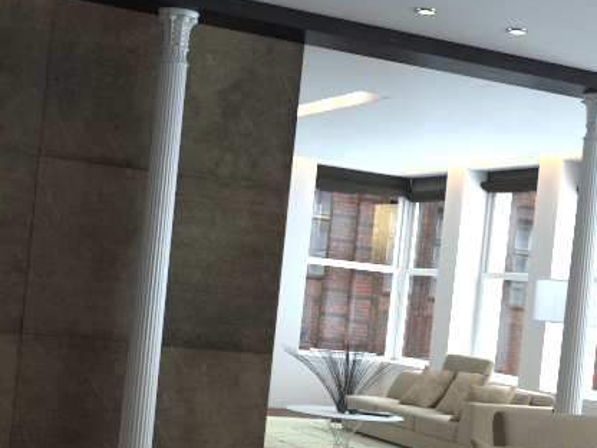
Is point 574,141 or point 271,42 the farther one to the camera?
point 574,141

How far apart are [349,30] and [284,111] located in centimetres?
65

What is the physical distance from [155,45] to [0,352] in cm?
197

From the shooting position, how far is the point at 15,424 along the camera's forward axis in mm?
7118

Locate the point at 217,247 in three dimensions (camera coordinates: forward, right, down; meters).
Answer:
(7.62, -0.48, 0.14)

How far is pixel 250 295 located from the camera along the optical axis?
25.3 feet

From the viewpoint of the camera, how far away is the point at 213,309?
7.61 metres

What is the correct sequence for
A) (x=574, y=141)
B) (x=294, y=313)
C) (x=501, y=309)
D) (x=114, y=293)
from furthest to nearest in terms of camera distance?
(x=294, y=313) > (x=501, y=309) > (x=574, y=141) > (x=114, y=293)

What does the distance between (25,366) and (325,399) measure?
8.55m

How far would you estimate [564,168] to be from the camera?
41.9 ft

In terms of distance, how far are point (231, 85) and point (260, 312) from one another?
137 cm

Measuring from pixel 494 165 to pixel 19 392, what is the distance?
787 cm

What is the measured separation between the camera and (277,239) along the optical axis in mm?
7779

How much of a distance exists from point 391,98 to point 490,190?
14.8ft

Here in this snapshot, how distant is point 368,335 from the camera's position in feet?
52.5

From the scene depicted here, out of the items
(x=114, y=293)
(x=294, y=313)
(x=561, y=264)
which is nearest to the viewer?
(x=114, y=293)

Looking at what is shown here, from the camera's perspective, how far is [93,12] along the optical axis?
24.1ft

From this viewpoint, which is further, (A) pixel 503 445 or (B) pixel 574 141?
(B) pixel 574 141

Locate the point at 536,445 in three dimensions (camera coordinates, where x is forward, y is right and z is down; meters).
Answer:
(5.72, 1.08, 1.01)

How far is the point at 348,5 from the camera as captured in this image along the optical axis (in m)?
7.13

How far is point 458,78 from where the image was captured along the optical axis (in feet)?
29.4

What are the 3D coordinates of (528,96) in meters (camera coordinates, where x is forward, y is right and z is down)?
(9.40, 1.70, -0.93)
